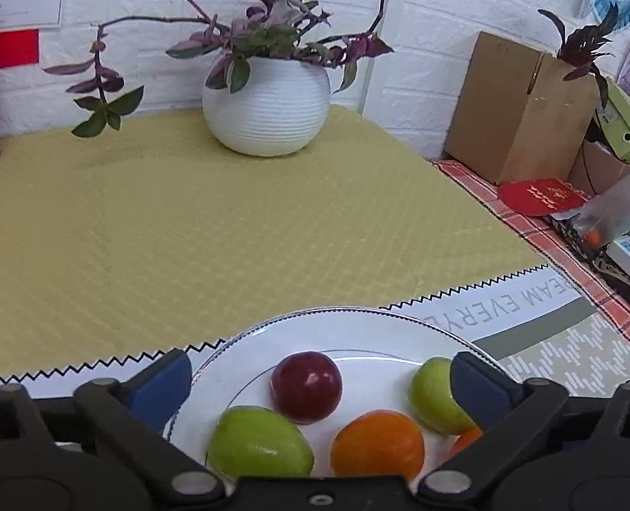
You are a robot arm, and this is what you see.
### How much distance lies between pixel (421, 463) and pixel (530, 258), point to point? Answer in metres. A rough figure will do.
Approximately 0.29 meters.

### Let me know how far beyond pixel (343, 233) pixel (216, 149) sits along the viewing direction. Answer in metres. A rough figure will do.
Approximately 0.09 meters.

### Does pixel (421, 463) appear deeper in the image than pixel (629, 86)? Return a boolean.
False

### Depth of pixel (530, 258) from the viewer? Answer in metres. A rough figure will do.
Approximately 0.39 meters.

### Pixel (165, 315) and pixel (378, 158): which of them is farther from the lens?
Pixel (378, 158).

